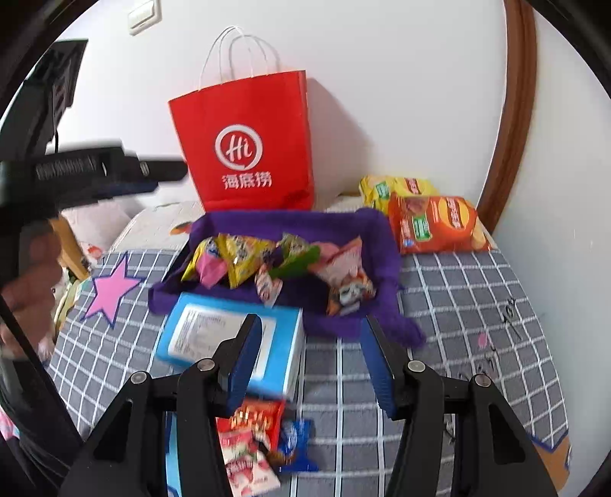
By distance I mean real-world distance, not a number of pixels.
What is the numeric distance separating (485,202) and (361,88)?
1.435ft

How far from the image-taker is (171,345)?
21.3cm

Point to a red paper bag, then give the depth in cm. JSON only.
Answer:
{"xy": [248, 145], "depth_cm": 34.5}

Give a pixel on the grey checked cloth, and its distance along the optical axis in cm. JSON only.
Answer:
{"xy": [458, 306], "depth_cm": 28.5}

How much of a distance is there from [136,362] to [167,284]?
0.130 metres

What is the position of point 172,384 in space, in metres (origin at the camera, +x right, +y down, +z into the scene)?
(-0.049, 0.044, 0.065)

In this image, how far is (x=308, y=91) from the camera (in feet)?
1.210

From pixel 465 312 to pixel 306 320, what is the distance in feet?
0.743

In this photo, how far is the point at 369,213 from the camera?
0.387 meters

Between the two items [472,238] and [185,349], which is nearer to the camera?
[185,349]

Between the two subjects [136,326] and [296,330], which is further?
[136,326]

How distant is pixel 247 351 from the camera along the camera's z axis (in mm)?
92

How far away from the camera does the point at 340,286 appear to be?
27.9 centimetres

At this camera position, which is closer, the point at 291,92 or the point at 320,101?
the point at 291,92

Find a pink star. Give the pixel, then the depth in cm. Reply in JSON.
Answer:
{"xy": [111, 291], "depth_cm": 34.1}

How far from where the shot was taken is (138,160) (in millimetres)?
105

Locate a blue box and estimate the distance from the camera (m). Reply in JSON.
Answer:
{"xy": [205, 331], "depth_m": 0.224}

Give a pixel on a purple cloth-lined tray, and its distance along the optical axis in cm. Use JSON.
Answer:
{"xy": [382, 245], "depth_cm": 33.8}

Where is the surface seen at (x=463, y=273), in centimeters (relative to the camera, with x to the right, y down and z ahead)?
(25.1, 2.1, 32.6)

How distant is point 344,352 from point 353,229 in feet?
0.684

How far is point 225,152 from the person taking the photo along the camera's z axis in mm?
355

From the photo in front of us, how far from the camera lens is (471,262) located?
0.341 m
